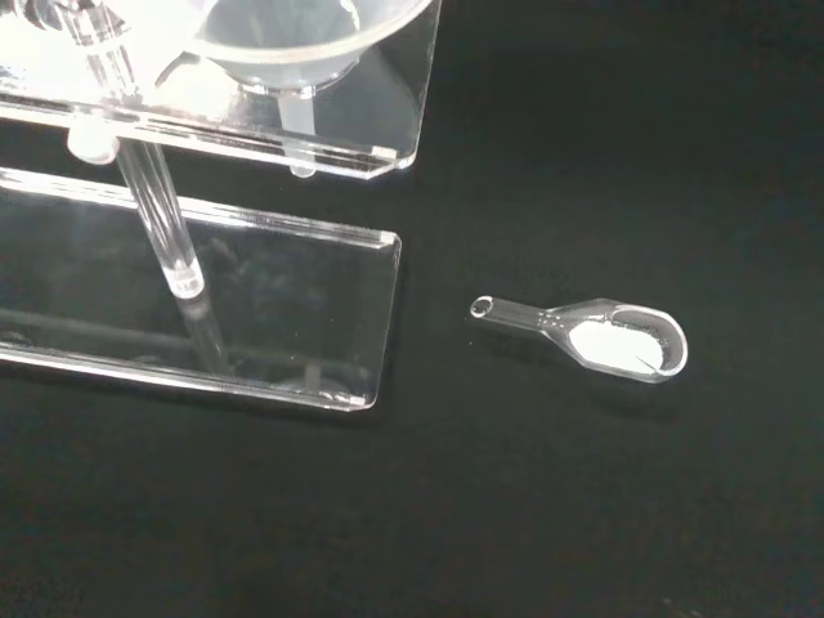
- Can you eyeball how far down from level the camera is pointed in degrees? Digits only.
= 64
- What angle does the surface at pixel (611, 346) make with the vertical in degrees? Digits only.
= 78
